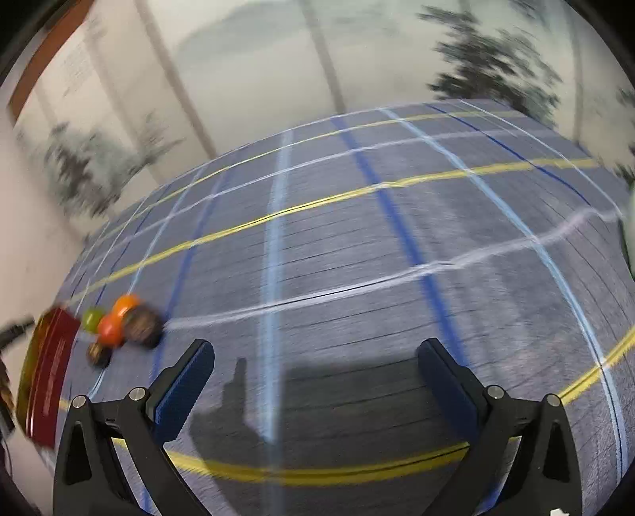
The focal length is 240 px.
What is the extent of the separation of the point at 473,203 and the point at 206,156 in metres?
0.949

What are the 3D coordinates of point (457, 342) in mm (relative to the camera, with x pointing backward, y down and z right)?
(-111, 39, 76)

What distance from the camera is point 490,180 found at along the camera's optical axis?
0.619 feet

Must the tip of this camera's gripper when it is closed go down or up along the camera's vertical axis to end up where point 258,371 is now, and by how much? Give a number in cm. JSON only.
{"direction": "down", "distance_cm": 2.5}

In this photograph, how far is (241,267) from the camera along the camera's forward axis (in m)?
0.205

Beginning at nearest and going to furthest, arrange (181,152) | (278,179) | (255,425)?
(255,425), (278,179), (181,152)

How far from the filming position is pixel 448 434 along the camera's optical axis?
0.084m

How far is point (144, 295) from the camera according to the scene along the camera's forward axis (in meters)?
0.227

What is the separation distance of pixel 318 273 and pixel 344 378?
7.9cm

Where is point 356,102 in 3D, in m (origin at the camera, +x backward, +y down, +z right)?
(-0.681, -0.568, 0.138)

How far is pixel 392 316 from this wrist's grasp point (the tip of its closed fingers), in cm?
4.5

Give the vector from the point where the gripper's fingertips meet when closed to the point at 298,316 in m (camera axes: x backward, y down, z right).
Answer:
(-0.027, -0.007, -0.012)

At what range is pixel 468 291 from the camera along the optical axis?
0.128 meters

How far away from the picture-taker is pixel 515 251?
13.3 cm

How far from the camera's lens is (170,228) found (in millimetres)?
320

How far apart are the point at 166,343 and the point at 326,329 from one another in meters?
0.137

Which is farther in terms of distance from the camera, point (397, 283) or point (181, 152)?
point (181, 152)

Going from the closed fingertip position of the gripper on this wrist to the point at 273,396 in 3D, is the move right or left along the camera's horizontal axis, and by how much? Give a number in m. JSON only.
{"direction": "left", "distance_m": 0.025}

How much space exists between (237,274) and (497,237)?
212mm

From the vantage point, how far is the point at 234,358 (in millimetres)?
147

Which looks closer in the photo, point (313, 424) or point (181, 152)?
point (313, 424)

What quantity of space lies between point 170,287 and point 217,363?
0.120 meters

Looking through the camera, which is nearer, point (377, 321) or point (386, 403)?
point (386, 403)

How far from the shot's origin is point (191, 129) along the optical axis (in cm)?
73.9

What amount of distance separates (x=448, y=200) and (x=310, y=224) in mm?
127

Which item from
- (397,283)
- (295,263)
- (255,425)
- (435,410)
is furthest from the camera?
(295,263)

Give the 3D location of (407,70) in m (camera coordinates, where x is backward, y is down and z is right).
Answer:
(-0.544, -0.636, 0.292)
